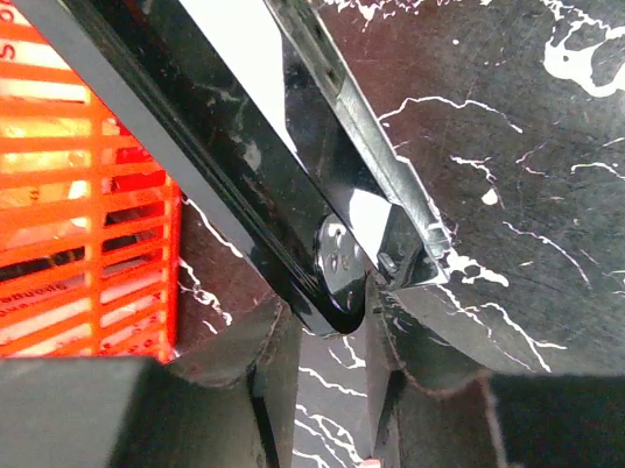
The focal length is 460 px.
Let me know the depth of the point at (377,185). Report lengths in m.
Approximately 0.114 meters

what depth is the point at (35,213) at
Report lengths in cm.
Approximately 20.6 centimeters

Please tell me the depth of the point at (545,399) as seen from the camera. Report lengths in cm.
Approximately 3.1 centimeters

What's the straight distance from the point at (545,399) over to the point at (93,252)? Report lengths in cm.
Approximately 24.0 centimeters

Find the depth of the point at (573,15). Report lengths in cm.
Approximately 15.1 centimeters

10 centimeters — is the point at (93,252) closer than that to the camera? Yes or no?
No

